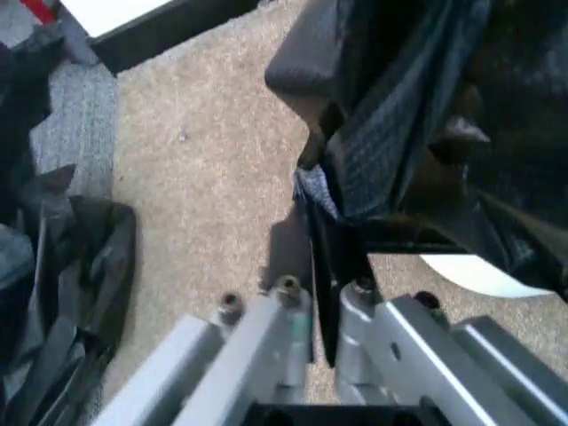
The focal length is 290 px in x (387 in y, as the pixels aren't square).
In the real scene, the spot at pixel (54, 41) and the spot at pixel (149, 27) are separated by 204 mm, point to point.
The distance between the lens and the spot at pixel (154, 135) is 431 mm.
The spot at pixel (90, 180) appears at a camera distance of 438 mm.
From the viewpoint of this photo, the spot at pixel (58, 32) is 503 mm away.
Relative to the camera, the spot at pixel (54, 41) sits at a depth of 501 mm.
